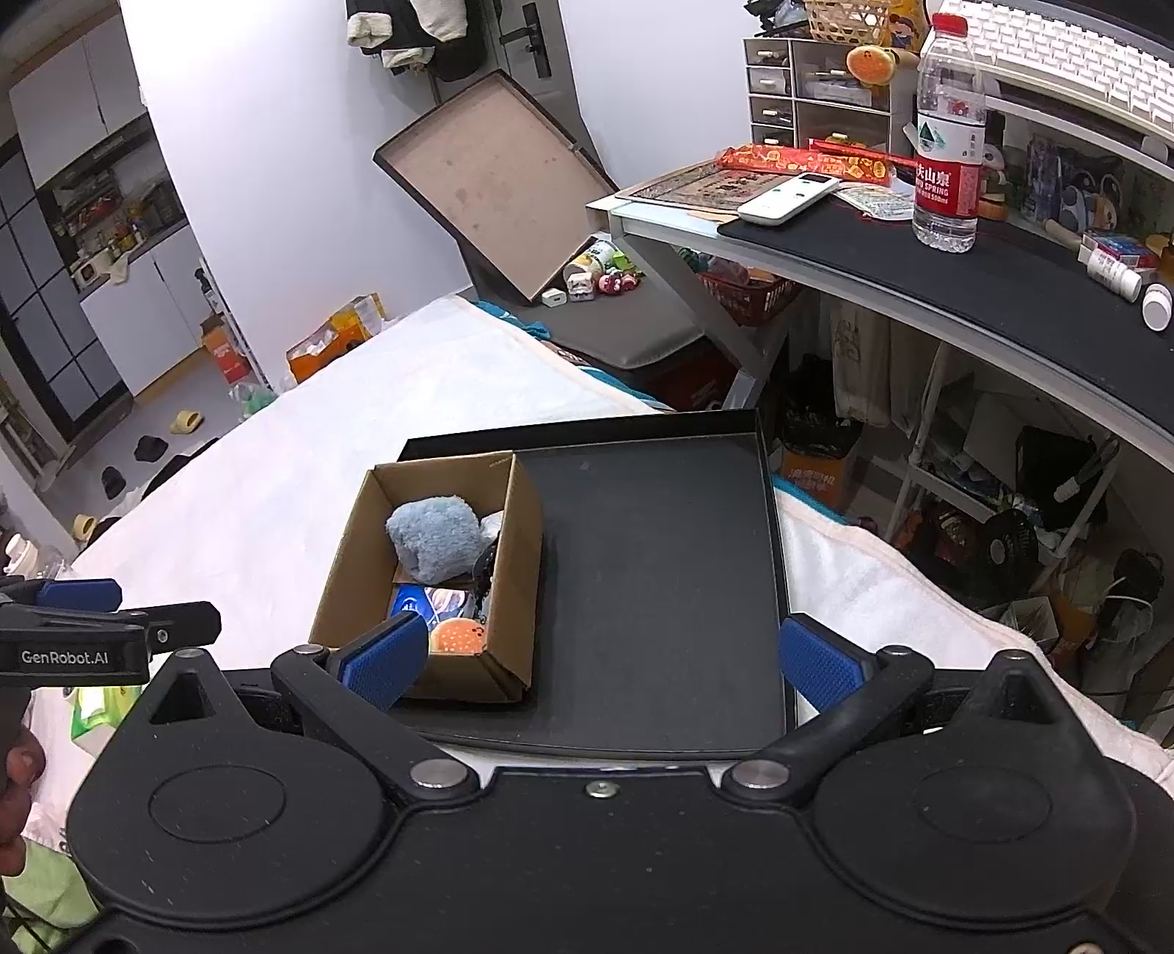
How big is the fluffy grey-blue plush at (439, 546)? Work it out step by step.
Actual size ≈ 7.1 cm
Edge pixels: (423, 500), (451, 577)
Size in the image = √((451 − 423)² + (577 − 500)²) = 82 px
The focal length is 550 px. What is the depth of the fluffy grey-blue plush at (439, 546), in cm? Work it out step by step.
Depth = focal length × actual size ÷ size in the image = 550 × 7.1 ÷ 82 = 47.6 cm
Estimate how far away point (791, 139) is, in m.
0.593
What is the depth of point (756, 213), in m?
0.416
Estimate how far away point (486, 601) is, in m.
0.442
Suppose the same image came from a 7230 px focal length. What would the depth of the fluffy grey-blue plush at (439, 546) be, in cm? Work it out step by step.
Depth = focal length × actual size ÷ size in the image = 7230 × 7.1 ÷ 82 = 626.0 cm
